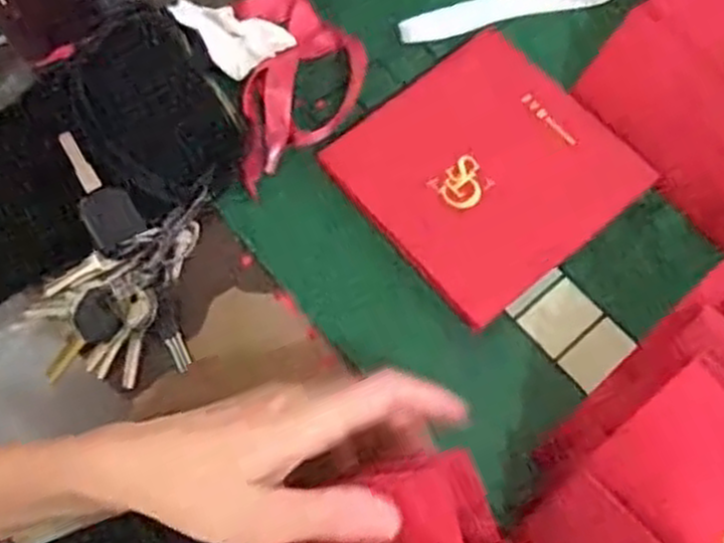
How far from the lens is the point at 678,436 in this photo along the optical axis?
345mm

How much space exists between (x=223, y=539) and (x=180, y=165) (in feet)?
0.717

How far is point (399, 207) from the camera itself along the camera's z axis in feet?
1.503

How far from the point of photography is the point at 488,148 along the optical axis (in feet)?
1.544

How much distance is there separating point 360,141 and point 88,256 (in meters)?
0.170

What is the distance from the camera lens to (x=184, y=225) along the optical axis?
46.4 centimetres

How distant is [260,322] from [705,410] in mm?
238

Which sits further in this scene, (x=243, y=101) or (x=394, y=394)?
(x=243, y=101)

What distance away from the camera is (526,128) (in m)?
0.476

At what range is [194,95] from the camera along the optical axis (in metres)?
0.468

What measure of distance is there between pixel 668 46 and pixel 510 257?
0.487ft

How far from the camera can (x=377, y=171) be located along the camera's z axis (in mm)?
462

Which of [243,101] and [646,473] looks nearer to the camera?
[646,473]

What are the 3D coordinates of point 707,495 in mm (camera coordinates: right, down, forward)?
(145, 94, 343)

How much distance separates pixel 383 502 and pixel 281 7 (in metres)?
0.315

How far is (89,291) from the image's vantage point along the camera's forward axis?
1.510 ft

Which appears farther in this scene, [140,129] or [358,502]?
[140,129]

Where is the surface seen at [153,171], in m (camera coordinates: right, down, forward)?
(-0.120, -0.058, 0.466)

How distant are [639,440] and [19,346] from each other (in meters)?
0.811

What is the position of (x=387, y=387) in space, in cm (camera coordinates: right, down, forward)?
(1.2, 5.3, 37.0)

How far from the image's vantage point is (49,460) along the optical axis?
35.7cm
